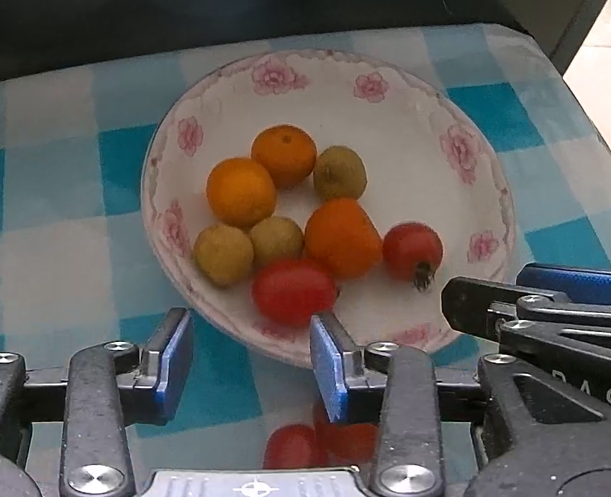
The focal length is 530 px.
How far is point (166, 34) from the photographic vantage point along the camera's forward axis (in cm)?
29.5

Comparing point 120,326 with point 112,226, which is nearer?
point 120,326

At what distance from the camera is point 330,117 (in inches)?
11.76

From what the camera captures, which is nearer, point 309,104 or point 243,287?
point 243,287

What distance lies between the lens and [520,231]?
293 mm

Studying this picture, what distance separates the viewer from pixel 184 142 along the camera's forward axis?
0.26 meters

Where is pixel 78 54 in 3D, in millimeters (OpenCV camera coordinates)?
(-137, -117, 285)

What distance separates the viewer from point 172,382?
0.365 ft

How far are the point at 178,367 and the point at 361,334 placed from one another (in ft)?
0.43

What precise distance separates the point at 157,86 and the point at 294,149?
0.10 meters

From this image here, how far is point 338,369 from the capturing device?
4.44 inches

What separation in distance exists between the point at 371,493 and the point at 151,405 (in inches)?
2.20

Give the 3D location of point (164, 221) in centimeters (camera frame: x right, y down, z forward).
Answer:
(-6.3, -1.1, 23.0)

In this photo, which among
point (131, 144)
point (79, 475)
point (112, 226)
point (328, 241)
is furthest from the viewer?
point (131, 144)

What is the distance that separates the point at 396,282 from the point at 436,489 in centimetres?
19.3

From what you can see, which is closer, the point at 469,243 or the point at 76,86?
the point at 469,243

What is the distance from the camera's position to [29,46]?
266mm

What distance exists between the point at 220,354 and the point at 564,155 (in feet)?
0.85

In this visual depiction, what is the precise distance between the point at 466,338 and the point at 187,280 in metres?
0.14

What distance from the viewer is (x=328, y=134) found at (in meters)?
0.30

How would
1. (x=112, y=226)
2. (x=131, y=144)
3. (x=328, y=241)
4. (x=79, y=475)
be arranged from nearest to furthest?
(x=79, y=475) → (x=328, y=241) → (x=112, y=226) → (x=131, y=144)

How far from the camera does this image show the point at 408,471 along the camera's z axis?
0.227 feet

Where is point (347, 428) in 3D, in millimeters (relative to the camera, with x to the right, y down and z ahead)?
(18, 71, 201)
